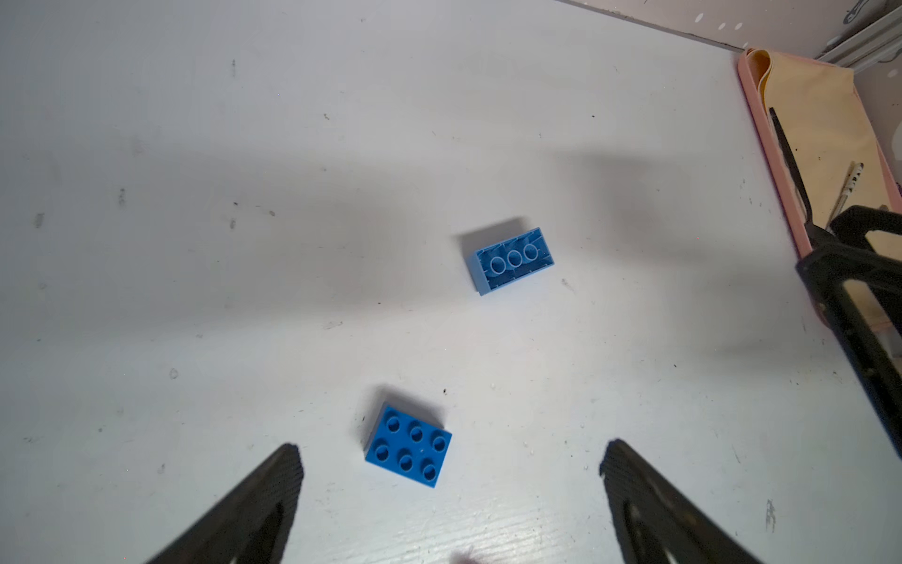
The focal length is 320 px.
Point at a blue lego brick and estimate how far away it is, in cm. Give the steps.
Location: (502, 263)
Edge pixels: (471, 276), (546, 244)
Apparent size = √((546 - 471)² + (276 - 244)²) = 82 px
Real size ≈ 6.8 cm
Depth = focal length × real size / apparent size = 320 × 6.8 / 82 = 26.5 cm
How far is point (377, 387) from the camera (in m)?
0.22
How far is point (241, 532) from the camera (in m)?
0.07
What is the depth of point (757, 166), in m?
0.41
